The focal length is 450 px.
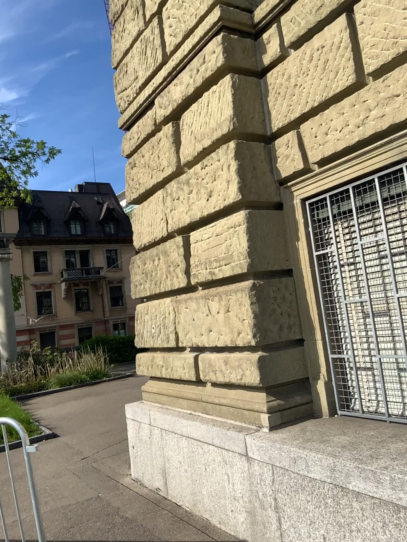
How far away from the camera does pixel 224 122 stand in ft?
11.1

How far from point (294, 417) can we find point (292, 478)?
1.86ft

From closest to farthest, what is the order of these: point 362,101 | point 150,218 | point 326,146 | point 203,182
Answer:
point 362,101 < point 326,146 < point 203,182 < point 150,218

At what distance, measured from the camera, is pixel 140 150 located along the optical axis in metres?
4.43

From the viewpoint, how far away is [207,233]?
139 inches

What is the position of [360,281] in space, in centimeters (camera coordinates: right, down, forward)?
(105, 11, 302)

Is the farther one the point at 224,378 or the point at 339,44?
the point at 224,378

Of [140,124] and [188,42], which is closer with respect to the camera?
[188,42]

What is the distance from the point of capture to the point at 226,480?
3.14 meters

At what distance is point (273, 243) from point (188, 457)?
1817 millimetres

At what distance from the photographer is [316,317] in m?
3.23

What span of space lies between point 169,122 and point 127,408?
108 inches

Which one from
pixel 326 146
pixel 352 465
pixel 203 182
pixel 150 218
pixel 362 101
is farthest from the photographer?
pixel 150 218

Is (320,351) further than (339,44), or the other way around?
(320,351)

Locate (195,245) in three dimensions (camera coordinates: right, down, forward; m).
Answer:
(-0.06, -0.16, 3.68)

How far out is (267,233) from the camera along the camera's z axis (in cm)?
326

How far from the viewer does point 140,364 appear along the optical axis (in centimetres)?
459

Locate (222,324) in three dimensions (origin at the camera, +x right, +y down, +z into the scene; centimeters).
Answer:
(15, 43, 335)

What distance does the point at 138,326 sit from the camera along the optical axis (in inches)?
182

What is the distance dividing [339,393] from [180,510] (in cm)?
165

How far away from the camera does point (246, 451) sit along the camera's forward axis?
2.94m

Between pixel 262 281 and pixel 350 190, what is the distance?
836mm

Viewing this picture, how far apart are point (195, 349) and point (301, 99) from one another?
204 centimetres
